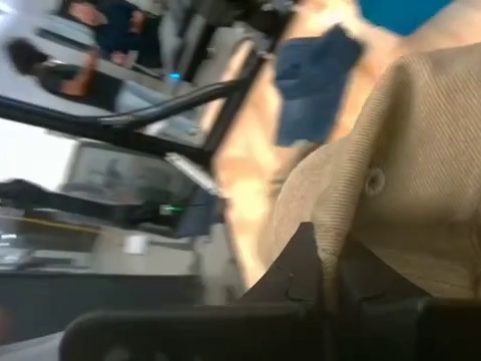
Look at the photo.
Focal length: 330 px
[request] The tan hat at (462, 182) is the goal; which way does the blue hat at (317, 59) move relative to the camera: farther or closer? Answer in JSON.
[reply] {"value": "closer"}
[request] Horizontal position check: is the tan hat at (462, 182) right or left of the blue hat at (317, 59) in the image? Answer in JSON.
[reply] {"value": "right"}
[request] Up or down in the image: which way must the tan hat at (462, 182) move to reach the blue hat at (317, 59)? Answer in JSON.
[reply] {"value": "up"}
